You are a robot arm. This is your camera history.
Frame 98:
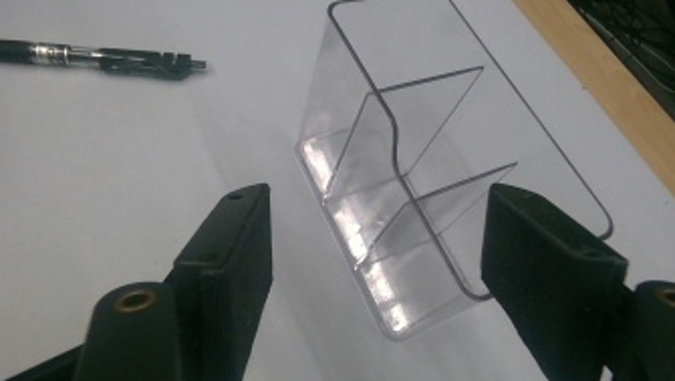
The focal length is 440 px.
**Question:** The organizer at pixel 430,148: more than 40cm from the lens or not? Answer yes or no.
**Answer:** No

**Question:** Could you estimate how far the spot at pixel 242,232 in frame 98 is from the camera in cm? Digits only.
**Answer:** 7.9

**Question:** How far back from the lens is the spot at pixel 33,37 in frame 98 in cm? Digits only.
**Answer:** 25.4

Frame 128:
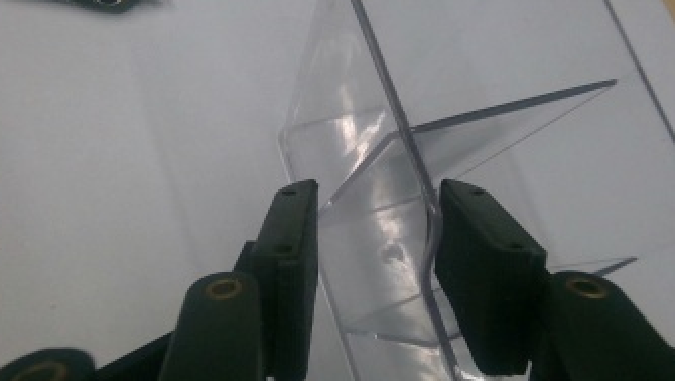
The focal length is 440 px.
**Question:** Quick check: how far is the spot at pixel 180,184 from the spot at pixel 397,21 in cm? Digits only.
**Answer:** 13.5

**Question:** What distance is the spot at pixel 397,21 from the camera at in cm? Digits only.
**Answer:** 22.2

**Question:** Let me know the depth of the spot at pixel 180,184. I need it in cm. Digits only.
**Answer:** 17.0

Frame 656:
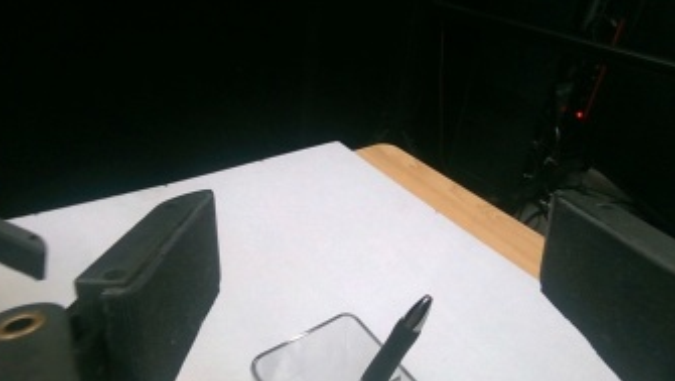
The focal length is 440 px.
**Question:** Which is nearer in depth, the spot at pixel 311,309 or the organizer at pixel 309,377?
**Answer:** organizer at pixel 309,377

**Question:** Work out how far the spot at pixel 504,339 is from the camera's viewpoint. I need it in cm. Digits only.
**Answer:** 36.2

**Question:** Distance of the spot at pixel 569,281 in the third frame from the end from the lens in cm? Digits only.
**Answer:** 7.1

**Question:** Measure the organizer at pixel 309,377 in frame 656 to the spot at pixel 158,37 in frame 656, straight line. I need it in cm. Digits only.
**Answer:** 79.4

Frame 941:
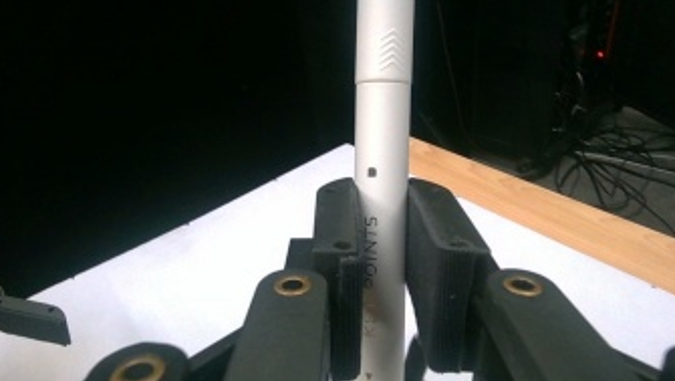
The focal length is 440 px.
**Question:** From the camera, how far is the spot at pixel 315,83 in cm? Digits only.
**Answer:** 114.5

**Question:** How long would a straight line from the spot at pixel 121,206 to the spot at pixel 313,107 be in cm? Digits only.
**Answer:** 53.1

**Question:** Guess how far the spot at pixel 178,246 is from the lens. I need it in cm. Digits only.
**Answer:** 48.4

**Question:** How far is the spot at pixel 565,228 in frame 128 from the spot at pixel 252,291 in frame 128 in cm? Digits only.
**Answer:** 21.3

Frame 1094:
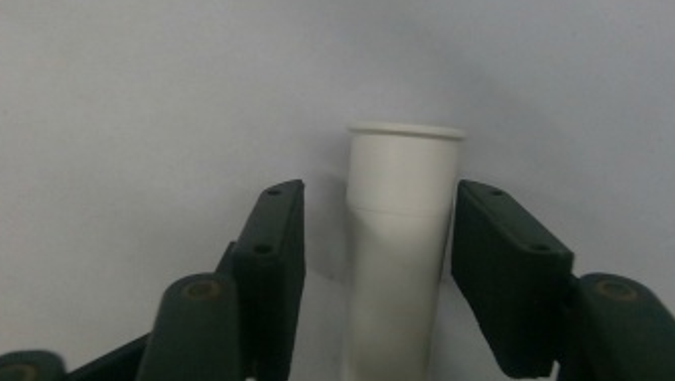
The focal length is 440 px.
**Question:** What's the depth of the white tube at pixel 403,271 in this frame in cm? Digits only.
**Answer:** 9.6

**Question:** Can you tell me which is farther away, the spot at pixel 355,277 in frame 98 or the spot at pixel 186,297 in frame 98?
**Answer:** spot at pixel 355,277 in frame 98

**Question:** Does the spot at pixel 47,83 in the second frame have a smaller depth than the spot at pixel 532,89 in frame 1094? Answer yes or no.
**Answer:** No

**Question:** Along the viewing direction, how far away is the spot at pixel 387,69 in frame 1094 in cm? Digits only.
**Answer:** 11.5

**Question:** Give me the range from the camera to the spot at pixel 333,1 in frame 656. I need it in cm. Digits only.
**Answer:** 109.5

